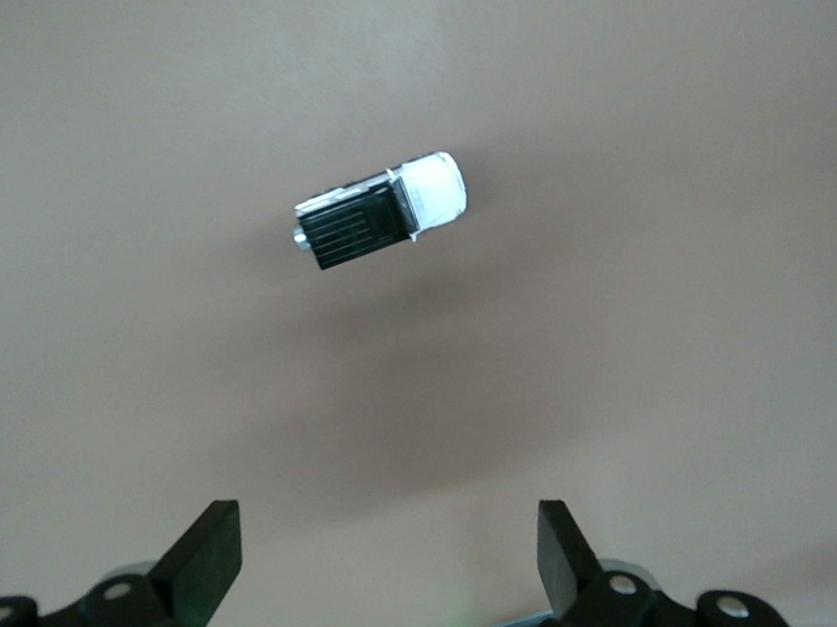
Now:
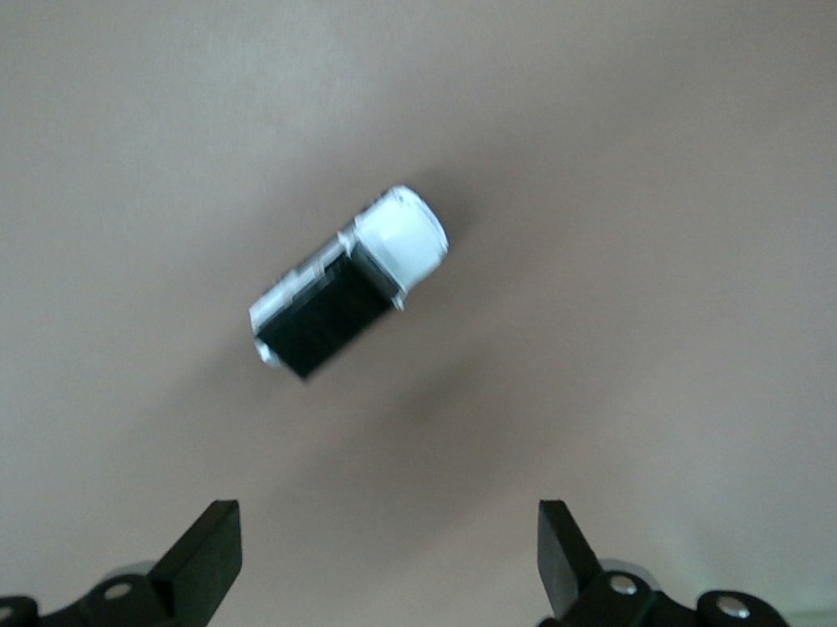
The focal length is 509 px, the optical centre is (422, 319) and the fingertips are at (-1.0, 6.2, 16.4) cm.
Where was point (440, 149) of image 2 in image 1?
[486, 134]
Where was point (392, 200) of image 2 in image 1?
[437, 159]
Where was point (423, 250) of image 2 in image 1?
[445, 204]
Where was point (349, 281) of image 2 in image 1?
[385, 206]
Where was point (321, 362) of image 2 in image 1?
[340, 262]
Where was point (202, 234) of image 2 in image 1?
[282, 133]
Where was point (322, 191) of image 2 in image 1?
[386, 133]
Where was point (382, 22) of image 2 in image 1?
[477, 24]
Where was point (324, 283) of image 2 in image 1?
[364, 201]
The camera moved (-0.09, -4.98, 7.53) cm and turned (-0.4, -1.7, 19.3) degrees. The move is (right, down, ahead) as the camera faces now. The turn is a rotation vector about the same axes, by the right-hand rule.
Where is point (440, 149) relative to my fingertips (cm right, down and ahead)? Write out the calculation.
In image 1: (486, 134)
Lens distortion: small
Without the rotation = (486, 134) rotated by (0.4, 1.7, -19.3) degrees = (436, 116)
Shift in y = 116 - 149 = -33 px
Pixels from centre = 116 - 319 = -203 px
Depth = (focal length * move down - pixels from centre * move ahead) / shift = (509 * (-4.98) - (-203) * 7.53) / (-33) = (-2534.82 - (-1528.59)) / (-33) = -1006.23 / (-33) = 30.5 cm
Right of the camera = (x - centre x) * depth / focal length = (440 - 422) * 30.5 / 509 = 1.1 cm
Down from the camera = (y - centre y) * depth / focal length = (149 - 319) * 30.5 / 509 = -10.2 cm
From the fingertips = (right, down, depth) - fingertips = (1.1, -10.2, 30.5) - (-1.0, 6.2, 16.4) = (2.1, -16.4, 14.1) cm
Between the fingers? no
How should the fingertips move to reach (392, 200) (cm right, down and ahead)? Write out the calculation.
In image 1: (437, 159)
Lens distortion: small
Without the rotation = (437, 159) rotated by (0.4, 1.7, -19.3) degrees = (397, 157)
Shift in y = 157 - 200 = -43 px
Pixels from centre = 157 - 319 = -162 px
Depth = (focal length * move down - pixels from centre * move ahead) / shift = (509 * (-4.98) - (-162) * 7.53) / (-43) = (-2534.82 - (-1219.86)) / (-43) = -1314.96 / (-43) = 30.6 cm
Right of the camera = (x - centre x) * depth / focal length = (392 - 422) * 30.6 / 509 = -1.8 cm
Down from the camera = (y - centre y) * depth / focal length = (200 - 319) * 30.6 / 509 = -7.2 cm
From the fingertips = (right, down, depth) - fingertips = (-1.8, -7.2, 30.6) - (-1.0, 6.2, 16.4) = (-0.8, -13.4, 14.2) cm
Between the fingers? no
